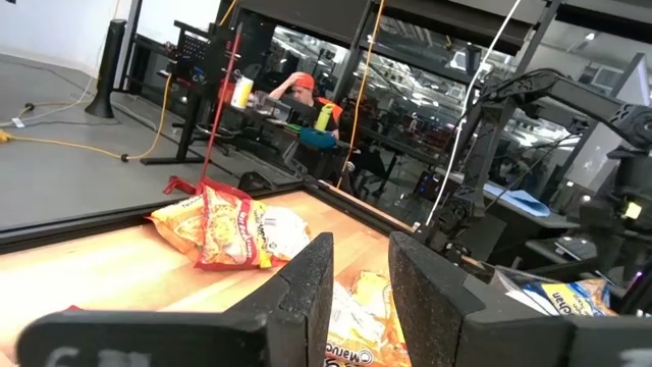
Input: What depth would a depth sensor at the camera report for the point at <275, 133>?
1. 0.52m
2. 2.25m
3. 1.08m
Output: 2
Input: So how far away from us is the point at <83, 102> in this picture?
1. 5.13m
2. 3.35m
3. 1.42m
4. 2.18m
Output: 2
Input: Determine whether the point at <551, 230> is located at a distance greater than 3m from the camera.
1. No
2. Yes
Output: 1
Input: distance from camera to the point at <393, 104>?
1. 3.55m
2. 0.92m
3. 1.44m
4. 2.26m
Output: 1
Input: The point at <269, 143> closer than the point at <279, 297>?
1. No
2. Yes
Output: 1
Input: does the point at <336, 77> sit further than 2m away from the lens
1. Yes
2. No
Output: 1
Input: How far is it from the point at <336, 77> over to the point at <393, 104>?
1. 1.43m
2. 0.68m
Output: 2
